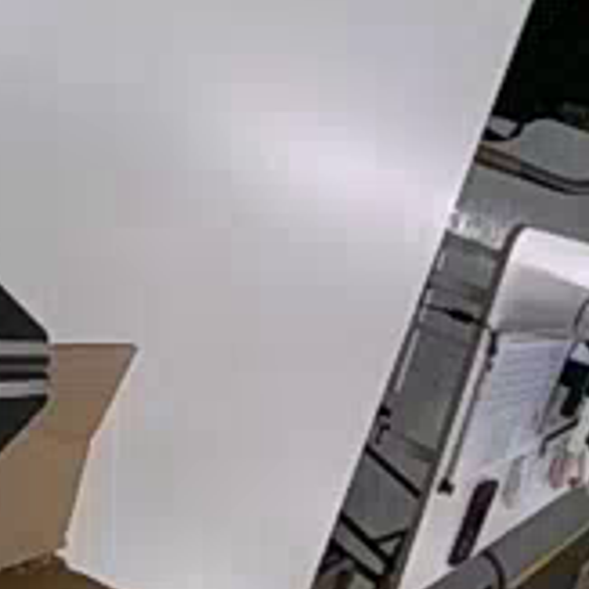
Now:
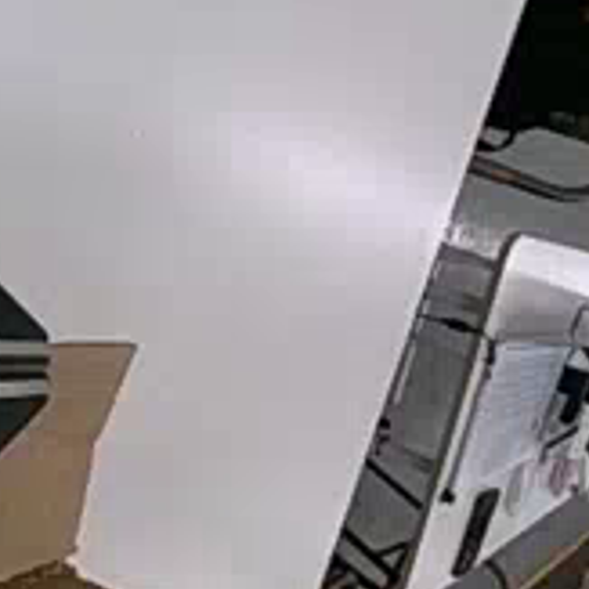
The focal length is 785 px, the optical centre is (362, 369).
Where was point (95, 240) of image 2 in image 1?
[95, 225]
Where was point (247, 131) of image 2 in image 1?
[251, 119]
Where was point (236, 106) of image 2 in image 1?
[240, 93]
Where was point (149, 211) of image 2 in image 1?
[151, 197]
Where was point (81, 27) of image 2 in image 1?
[84, 11]
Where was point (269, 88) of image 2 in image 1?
[273, 76]
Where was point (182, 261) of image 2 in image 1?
[183, 249]
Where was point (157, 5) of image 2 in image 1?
out of view
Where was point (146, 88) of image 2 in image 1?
[149, 74]
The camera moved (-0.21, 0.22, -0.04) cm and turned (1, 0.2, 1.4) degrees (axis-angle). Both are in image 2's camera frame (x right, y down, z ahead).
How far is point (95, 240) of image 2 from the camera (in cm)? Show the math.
Match in image 1: (95, 225)
Lens distortion: small
With the camera's turn undone = (95, 225) rotated by (-1, -0.2, -1.4) degrees = (89, 246)
Parallax in x = 89 − 95 = -6 px, too small to triangulate
Depth ≈ 31.8 cm
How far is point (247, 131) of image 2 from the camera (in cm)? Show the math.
Match in image 1: (251, 119)
Lens distortion: small
With the camera's turn undone = (251, 119) rotated by (-1, -0.2, -1.4) degrees = (243, 137)
Parallax in y = 137 − 131 = 6 px, too small to triangulate
Depth ≈ 36.6 cm
